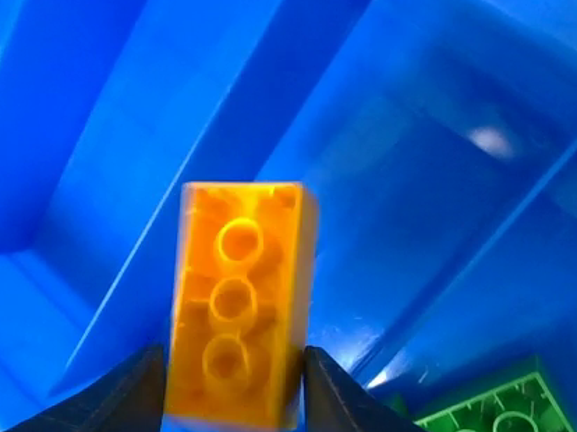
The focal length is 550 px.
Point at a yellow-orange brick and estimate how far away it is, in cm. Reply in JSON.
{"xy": [245, 232], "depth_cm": 14.1}
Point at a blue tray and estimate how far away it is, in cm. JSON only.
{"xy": [7, 119], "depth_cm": 20.9}
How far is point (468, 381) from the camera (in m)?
0.195
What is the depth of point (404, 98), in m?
0.188
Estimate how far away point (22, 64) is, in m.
0.198
